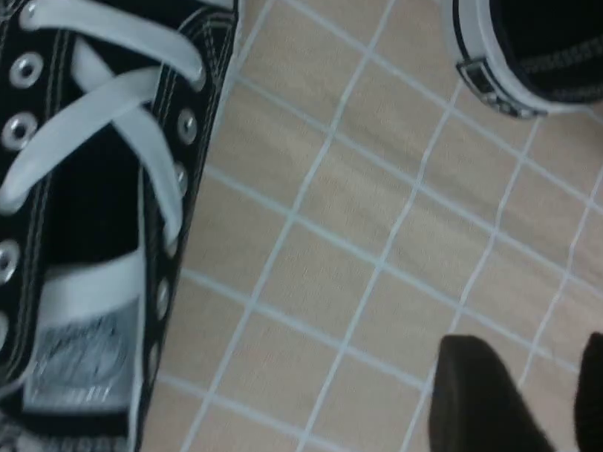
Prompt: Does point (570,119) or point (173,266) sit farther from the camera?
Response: Point (570,119).

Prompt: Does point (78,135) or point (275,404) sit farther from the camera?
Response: Point (275,404).

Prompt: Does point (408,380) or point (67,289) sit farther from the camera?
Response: Point (408,380).

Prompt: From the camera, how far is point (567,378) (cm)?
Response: Roughly 34.1 centimeters.

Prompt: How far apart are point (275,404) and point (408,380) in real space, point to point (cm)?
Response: Roughly 6.5 centimeters.

